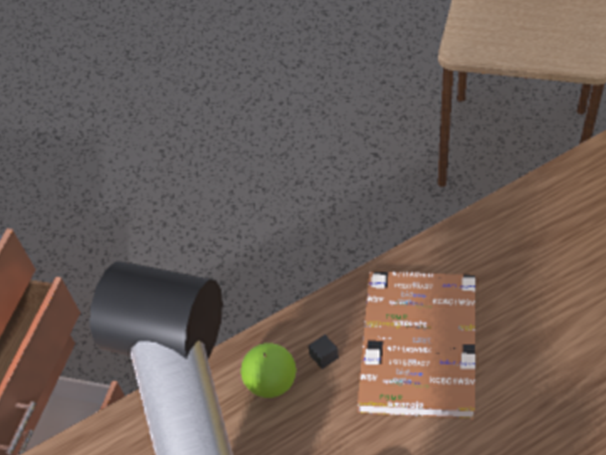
What's the distance from my viewpoint to the cube @ (323, 351)? Tell me briefly. The distance between the lens and the cube @ (323, 351) is 1.19 meters.
At what distance from the camera does the book @ (418, 345) appear? Tell me briefly. Looking through the camera, the book @ (418, 345) is about 1.19 meters away.
Distance of the cube @ (323, 351) relative to the book @ (418, 345)? Tell me briefly. A straight line from the book @ (418, 345) to the cube @ (323, 351) would be 0.14 meters long.
What is the depth value of point (427, 287)? Tell me briefly. Measured from the camera, point (427, 287) is 1.26 meters away.
I'm trying to tell which is farther from the camera, point (81, 279) or point (452, 373). Tell me briefly. Between point (452, 373) and point (81, 279), the one that lies farther from the camera is point (81, 279).
is point (397, 109) closer than 5 meters to the camera Yep.
Point (388, 108) — depth? Tell me briefly. The camera is separated from point (388, 108) by 2.80 meters.
